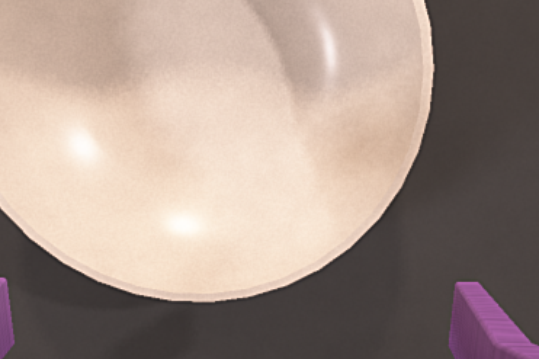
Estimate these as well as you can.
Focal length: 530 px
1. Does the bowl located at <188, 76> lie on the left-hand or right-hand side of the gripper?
Left
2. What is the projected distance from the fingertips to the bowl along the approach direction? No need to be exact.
Around 0.08m
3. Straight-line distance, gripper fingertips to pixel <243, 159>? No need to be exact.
Around 0.08m
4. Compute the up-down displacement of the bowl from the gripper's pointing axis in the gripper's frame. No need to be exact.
0.05m up
